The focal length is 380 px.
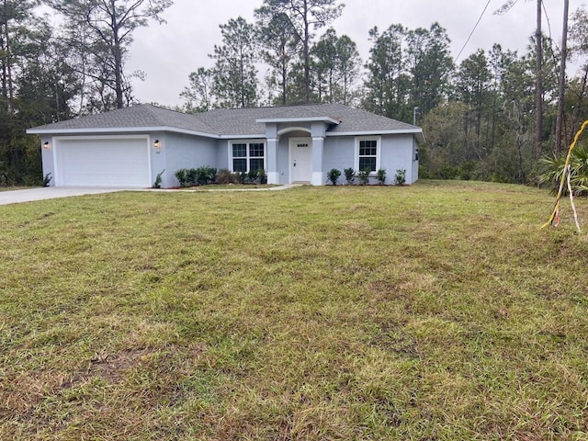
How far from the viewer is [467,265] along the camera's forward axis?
406 cm

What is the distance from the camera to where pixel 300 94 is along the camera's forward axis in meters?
30.2

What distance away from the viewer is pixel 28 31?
66.1 ft

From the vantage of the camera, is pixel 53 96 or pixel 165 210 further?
pixel 53 96

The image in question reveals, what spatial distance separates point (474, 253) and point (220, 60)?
31.3 metres

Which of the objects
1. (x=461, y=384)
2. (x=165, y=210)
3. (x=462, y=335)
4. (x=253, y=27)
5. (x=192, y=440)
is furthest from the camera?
(x=253, y=27)

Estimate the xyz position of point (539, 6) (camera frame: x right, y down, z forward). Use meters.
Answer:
(10.32, -8.97, 15.83)

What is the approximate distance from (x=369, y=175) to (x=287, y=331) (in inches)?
518

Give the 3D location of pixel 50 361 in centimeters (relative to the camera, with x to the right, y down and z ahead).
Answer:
(-158, 92, 245)

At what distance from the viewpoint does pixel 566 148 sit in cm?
1593

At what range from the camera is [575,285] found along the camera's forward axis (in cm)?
355

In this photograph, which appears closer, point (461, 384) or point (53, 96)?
point (461, 384)

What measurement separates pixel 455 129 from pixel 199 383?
3050cm

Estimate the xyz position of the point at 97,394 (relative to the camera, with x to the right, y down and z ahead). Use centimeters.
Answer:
(-112, 100, 216)

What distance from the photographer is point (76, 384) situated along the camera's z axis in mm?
2244

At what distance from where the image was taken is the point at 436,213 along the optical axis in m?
6.64

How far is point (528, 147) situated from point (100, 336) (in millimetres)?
26315

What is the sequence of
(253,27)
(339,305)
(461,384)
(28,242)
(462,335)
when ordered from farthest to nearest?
(253,27) → (28,242) → (339,305) → (462,335) → (461,384)

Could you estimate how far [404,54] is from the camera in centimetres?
3197

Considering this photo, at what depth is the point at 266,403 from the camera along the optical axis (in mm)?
2078

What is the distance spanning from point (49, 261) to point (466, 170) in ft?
80.3

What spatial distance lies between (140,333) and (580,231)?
202 inches

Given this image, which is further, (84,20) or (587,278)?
(84,20)
